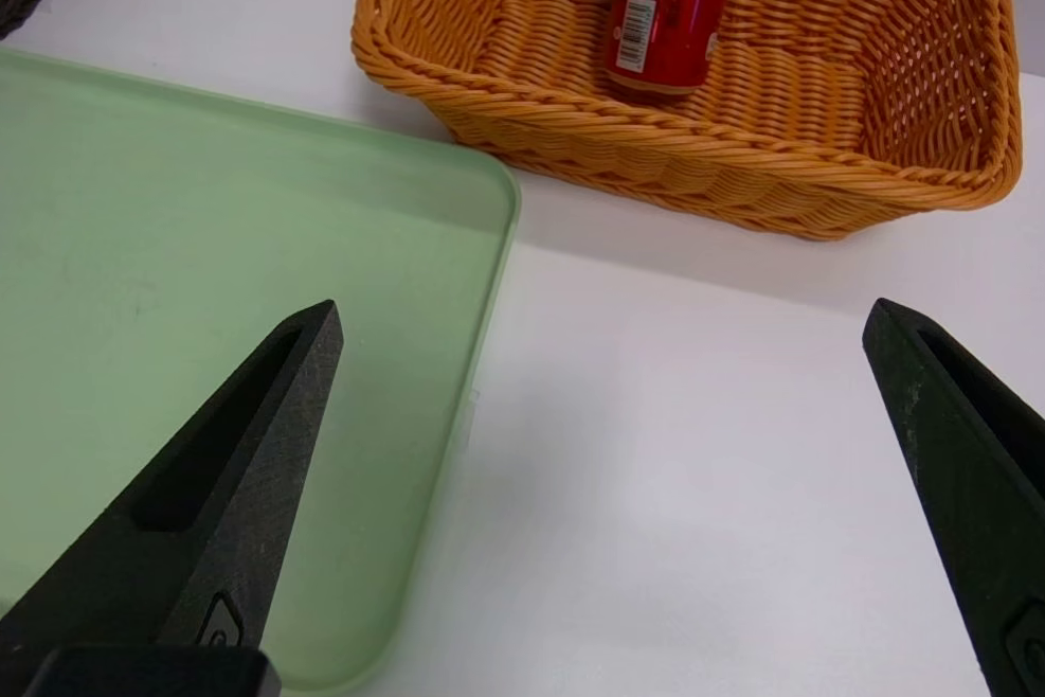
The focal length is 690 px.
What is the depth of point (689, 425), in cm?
32.4
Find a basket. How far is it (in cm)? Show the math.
Location: (705, 166)
Edge pixels: (422, 103), (1020, 103)
Span in the image = 1020 − 422 = 598 px
True span ≈ 26.3 cm
Distance = focal length × true span / span in the image = 690 × 26.3 / 598 = 30.3 cm
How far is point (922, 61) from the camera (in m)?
0.361
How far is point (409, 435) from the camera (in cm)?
31.2
